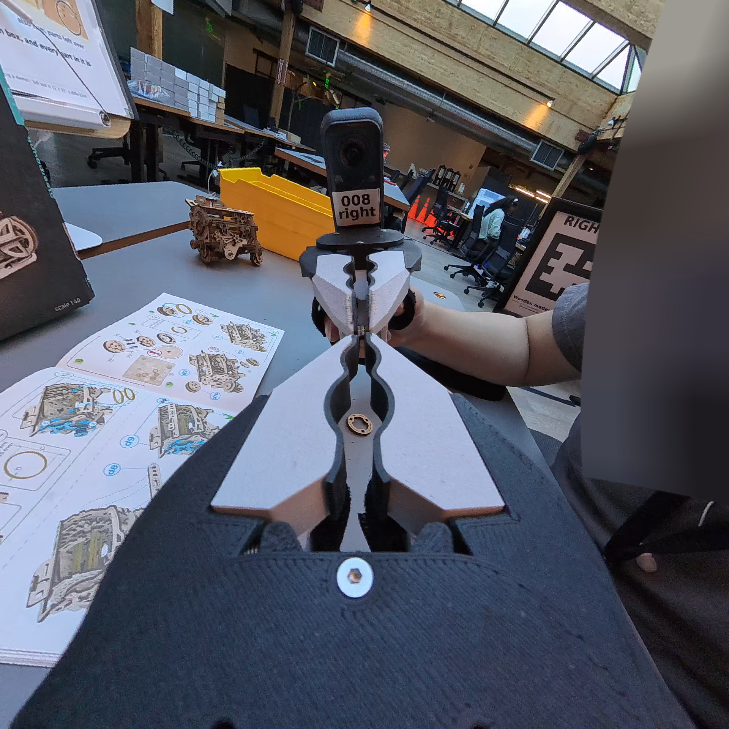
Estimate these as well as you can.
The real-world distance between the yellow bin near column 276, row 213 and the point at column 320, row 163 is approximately 63.7 in.
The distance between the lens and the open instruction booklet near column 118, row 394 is 8.9 in.
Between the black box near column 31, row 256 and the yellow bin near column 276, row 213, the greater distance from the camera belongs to the yellow bin.
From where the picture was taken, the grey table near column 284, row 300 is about 17.6 in away.
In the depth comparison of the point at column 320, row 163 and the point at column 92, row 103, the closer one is the point at column 92, row 103.
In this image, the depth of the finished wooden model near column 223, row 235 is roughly 17.2 in.
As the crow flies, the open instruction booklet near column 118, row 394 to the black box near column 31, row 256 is 4.9 in.
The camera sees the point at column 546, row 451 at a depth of 22.6 in.
